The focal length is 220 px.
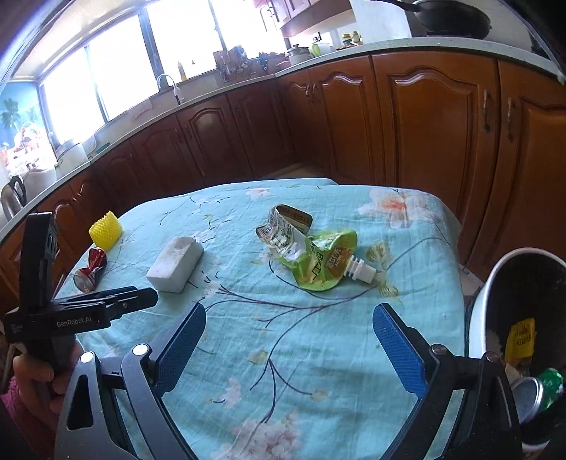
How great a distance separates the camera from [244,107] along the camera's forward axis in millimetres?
1231

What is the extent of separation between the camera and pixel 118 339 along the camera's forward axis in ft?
0.645

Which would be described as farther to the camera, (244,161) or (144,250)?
(244,161)

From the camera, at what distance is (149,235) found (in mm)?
387

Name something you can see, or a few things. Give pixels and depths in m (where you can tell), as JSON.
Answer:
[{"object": "crumpled green drink pouch", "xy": [311, 251], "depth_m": 0.213}, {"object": "white trash bin", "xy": [495, 283]}, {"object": "yellow wrapper", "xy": [520, 338]}, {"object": "blue floral tablecloth", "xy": [269, 340], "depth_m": 0.170}, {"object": "crushed red can", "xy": [90, 271]}, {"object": "yellow ridged sponge", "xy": [105, 231], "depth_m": 0.388}]

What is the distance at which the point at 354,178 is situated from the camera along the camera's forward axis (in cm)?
103.9

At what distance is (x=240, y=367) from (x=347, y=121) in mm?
998

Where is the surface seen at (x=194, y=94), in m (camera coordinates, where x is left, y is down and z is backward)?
(0.764, -1.218, -1.366)

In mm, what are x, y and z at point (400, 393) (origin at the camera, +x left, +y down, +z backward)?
(-76, 101, -106)

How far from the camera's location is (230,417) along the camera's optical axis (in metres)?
0.121

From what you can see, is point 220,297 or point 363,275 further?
point 220,297

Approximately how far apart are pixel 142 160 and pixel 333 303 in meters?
1.514

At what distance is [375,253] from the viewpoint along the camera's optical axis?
209 millimetres

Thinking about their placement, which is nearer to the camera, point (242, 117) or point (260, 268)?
point (260, 268)

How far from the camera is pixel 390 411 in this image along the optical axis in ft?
0.324

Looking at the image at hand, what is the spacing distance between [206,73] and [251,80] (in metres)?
0.582

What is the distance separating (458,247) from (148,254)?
2.925 ft

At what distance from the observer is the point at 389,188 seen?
295 millimetres
